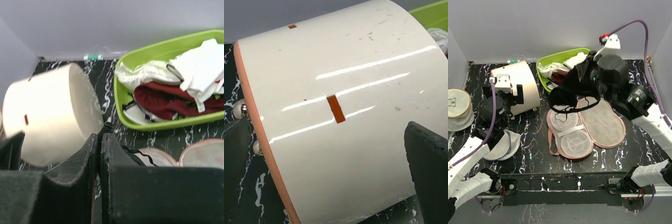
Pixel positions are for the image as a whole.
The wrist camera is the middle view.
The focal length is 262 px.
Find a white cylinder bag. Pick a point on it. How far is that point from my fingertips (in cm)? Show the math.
Where the fingertips would meet: pixel (325, 128), depth ≈ 14.9 cm
White cylinder bag: pixel (343, 99), depth ≈ 20.3 cm
Forward = object depth − fingertip depth = 20.3 − 14.9 = 5.4 cm
Right of the fingertips ≈ 1.3 cm
Down from the fingertips ≈ -1.5 cm
Straight-line distance = √(forward² + right² + down²) = √(5.4² + 1.3² + (-1.5)²) = 5.8 cm
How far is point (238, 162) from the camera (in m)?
0.13
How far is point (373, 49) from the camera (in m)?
0.22
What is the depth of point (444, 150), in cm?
9.7
